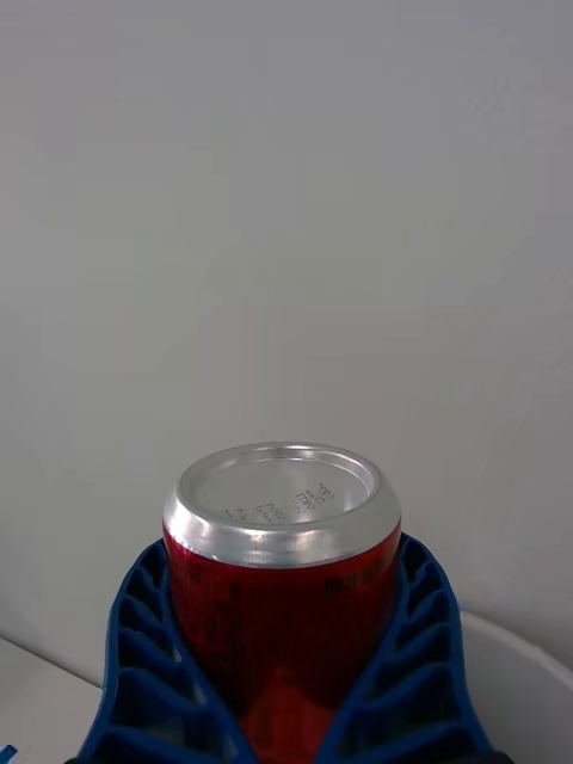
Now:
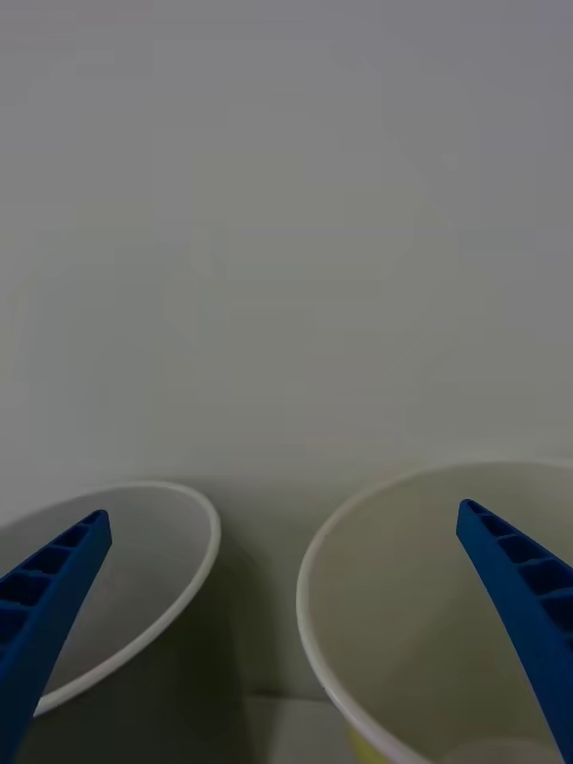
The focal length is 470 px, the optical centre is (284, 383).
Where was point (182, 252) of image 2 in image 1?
out of view
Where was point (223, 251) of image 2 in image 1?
out of view
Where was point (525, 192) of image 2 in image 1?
out of view
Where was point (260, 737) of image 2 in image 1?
out of view
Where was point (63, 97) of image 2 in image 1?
out of view
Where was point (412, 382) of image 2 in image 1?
out of view
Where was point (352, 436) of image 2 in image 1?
out of view
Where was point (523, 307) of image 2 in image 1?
out of view
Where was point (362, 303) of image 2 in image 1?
out of view
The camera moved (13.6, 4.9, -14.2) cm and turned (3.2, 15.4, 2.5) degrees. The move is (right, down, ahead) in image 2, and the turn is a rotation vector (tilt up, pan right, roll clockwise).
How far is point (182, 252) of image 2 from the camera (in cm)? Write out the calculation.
In image 1: out of view, so can't triangulate
Estimated depth ≈ 30.7 cm
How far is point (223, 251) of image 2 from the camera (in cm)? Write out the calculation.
In image 1: out of view, so can't triangulate
Estimated depth ≈ 29.9 cm
